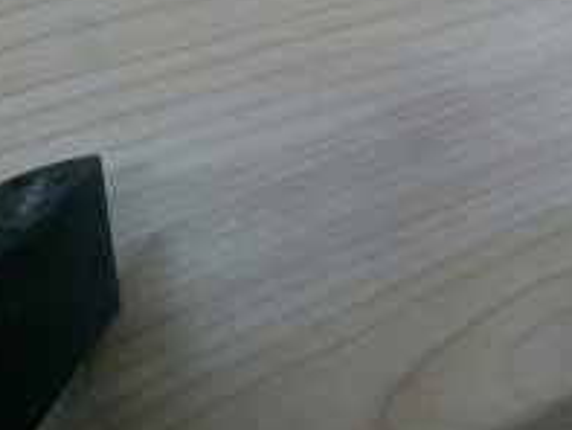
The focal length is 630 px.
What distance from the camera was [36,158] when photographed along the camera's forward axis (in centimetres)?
11.2

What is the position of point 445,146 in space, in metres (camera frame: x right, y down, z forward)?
(0.027, -0.012, 0.104)

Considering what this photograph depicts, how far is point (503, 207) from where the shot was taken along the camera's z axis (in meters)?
0.099

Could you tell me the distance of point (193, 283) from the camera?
10.1cm

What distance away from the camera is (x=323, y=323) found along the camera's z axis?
3.80 inches

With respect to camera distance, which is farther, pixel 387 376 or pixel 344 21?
pixel 344 21

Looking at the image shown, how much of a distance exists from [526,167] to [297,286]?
43mm

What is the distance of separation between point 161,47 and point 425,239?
59 mm

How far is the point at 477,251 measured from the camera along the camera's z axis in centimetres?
9.8

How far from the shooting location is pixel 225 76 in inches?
4.47

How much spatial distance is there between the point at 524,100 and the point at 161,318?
2.76 inches

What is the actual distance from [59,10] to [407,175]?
7.3 cm

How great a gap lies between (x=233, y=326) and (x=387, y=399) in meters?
0.025

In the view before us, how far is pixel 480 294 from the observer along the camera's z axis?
0.312ft

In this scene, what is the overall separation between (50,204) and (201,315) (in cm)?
3.2

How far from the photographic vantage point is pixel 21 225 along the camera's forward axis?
0.071 m

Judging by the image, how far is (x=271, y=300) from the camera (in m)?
0.099

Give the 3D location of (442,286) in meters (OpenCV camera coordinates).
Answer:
(0.024, 0.011, 0.096)

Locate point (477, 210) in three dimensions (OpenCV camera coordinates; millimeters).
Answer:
(31, -1, 100)
